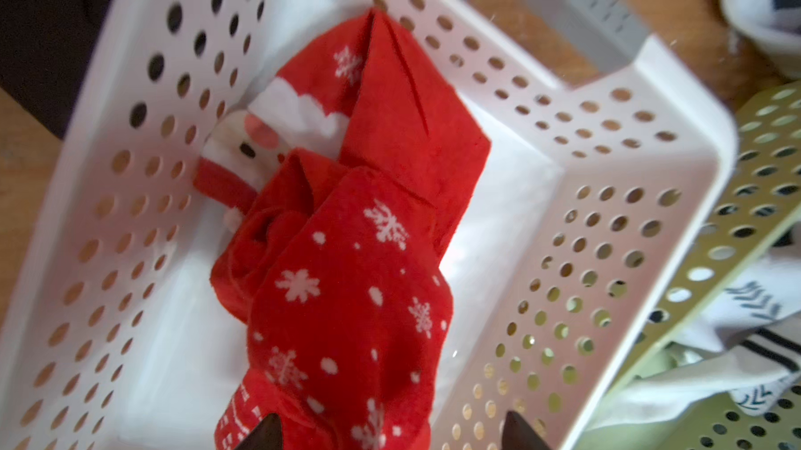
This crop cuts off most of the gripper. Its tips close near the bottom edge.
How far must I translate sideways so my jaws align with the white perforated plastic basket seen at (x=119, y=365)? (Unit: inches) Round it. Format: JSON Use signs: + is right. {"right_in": -5}
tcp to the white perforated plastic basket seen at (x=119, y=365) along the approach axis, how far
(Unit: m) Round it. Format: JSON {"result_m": 0.05}
